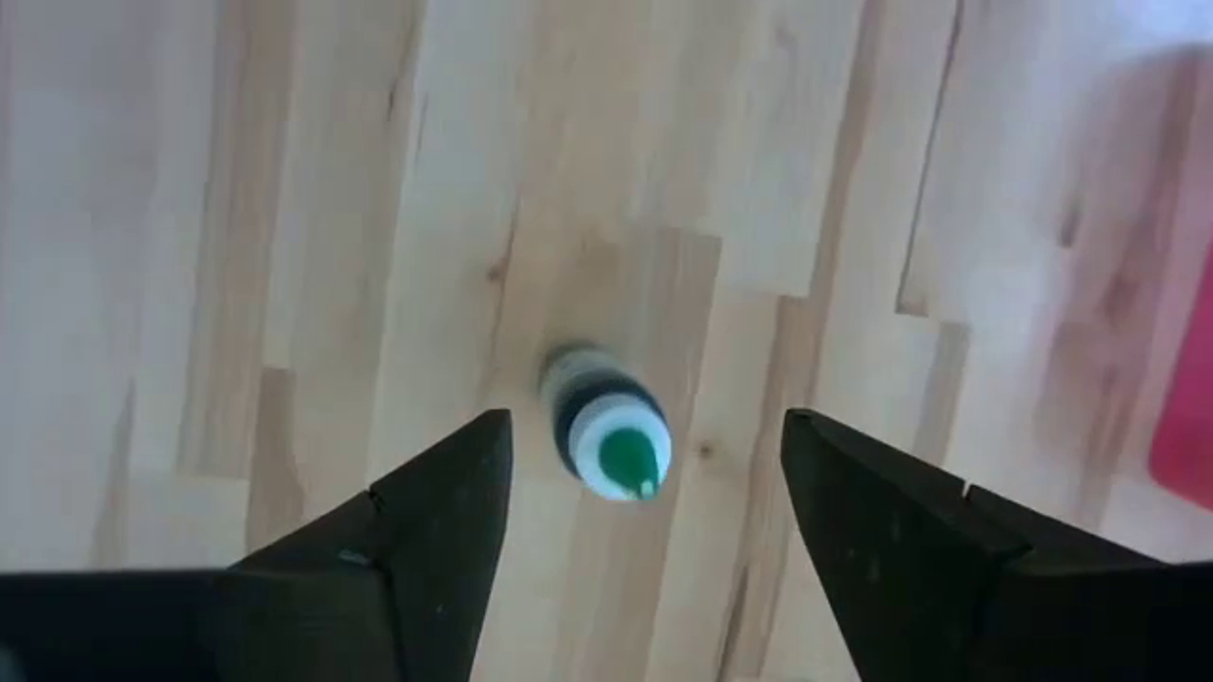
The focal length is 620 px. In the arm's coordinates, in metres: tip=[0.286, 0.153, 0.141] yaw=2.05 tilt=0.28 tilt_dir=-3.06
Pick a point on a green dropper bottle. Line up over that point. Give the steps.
Green dropper bottle: at (611, 427)
Where the gripper would land: (589, 343)
Error right in the image ≈ -0.002 m
Error up in the image ≈ -0.011 m
Image right, in the arm's axes = (cos(yaw), sin(yaw)) = (cos(2.05), sin(2.05)) = (-0.461, 0.887)
Image up, in the arm's axes = (-sin(yaw), cos(yaw)) = (-0.887, -0.461)
Move = error right × image right + error up × image up = -0.002 × (-0.461, 0.887) + (-0.011) × (-0.887, -0.461) = (0.011, 0.003) m
New position = tip + move = (0.286, 0.153) + (0.011, 0.003) = (0.297, 0.156) m
Distance to move = √(0.011² + 0.003²) = 0.011 m
Lined up already (within 0.02 m)? 0.011 < 0.02, so yes
